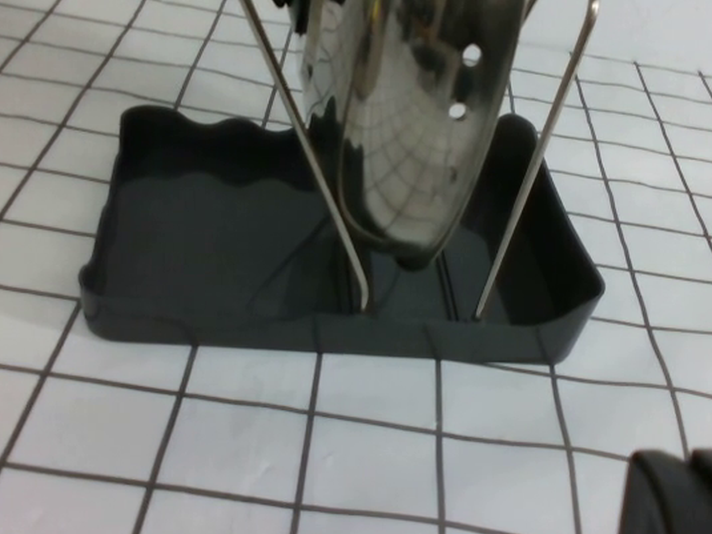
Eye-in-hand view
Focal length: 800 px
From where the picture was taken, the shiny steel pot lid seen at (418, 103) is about 22.0 centimeters away.
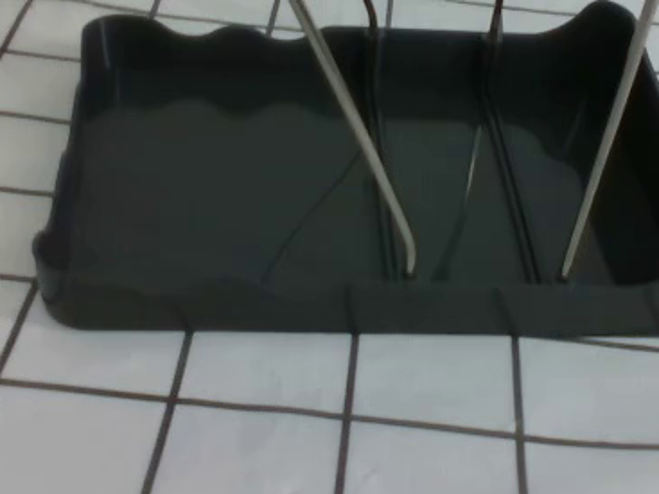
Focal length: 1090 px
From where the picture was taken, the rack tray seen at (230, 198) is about 38.0 centimeters away.
